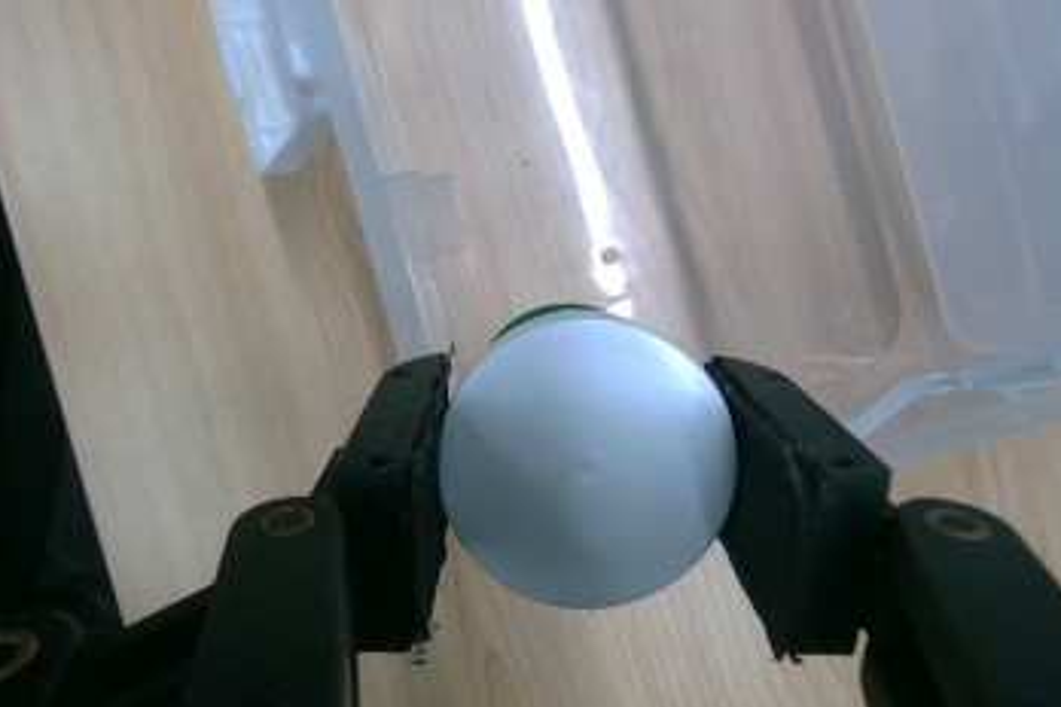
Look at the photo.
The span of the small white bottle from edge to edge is 4 centimetres.
